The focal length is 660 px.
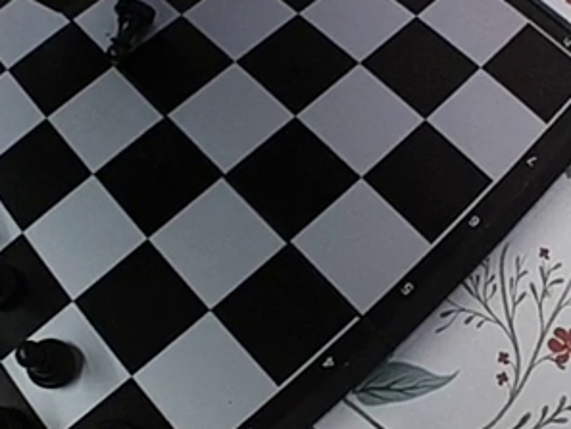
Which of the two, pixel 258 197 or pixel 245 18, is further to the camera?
pixel 245 18

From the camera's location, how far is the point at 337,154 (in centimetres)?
21.6

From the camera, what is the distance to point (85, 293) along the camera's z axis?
0.202 m

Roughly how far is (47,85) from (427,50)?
5.58 inches

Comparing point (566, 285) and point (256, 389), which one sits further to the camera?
point (566, 285)

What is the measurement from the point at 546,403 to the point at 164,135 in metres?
0.157

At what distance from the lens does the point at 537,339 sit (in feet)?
0.680

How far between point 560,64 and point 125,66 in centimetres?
16.2

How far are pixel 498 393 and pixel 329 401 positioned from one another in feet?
0.191

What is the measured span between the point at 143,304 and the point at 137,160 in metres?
0.050

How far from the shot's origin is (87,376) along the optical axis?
0.629 ft

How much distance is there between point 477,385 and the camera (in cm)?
20.3

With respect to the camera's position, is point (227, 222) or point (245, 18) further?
point (245, 18)

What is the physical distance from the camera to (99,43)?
238 millimetres

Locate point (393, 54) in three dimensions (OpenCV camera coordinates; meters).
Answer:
(0.039, -0.057, 0.230)

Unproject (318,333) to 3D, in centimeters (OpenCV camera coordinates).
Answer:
(1.0, 3.6, 19.5)

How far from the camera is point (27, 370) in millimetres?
185

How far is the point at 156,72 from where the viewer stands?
0.231 metres

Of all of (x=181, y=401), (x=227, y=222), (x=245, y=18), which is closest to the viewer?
(x=181, y=401)

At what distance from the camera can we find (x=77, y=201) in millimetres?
213

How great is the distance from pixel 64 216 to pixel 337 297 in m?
0.094

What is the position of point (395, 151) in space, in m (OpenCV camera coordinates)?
(0.037, -0.021, 0.216)

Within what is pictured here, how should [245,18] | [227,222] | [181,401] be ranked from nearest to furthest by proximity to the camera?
[181,401] → [227,222] → [245,18]
